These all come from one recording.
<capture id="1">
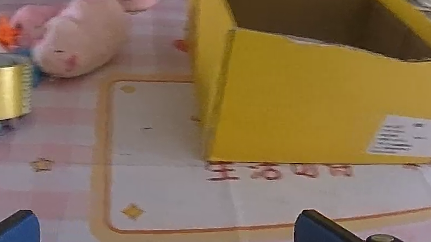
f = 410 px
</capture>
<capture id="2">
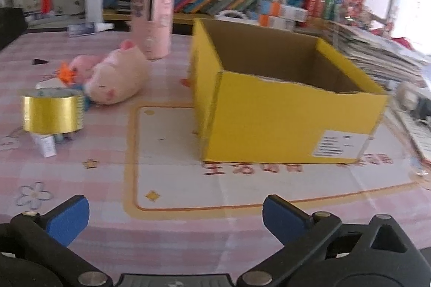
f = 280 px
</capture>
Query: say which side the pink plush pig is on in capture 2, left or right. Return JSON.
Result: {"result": "left"}
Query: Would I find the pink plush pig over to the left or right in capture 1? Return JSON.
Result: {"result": "left"}
